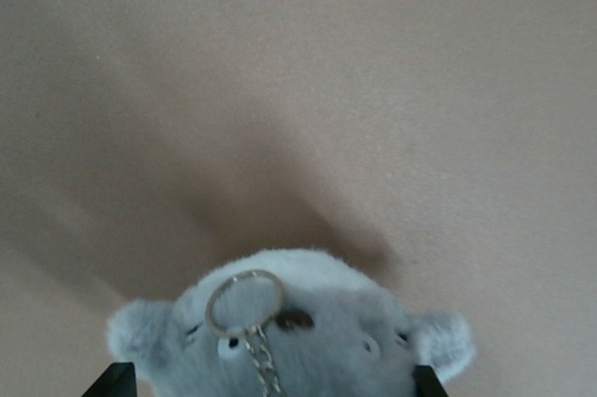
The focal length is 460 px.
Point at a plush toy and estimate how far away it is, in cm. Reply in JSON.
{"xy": [277, 366], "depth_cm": 13.0}
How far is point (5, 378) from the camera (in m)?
0.196
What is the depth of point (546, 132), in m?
0.184
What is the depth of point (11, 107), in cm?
16.0
